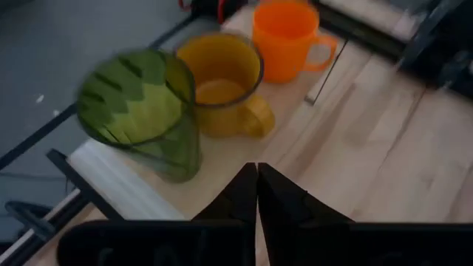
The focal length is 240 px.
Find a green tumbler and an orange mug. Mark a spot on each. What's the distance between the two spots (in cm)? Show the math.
Green tumbler: at (137, 96), depth ~ 22.3 cm
Orange mug: at (284, 19), depth ~ 33.5 cm
Difference in the image plane ~ 20.4 cm
Depth difference = 33.5 - 22.3 = 11.2 cm
Straight-line distance = sqrt(difference in the image plane**2 + depth difference**2) = sqrt(20.4**2 + 11.2**2) = 23.3 cm
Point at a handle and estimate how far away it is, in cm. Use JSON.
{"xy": [259, 115], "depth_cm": 26.5}
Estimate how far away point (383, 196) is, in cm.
44.8
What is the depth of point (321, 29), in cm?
64.4
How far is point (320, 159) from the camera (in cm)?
48.0
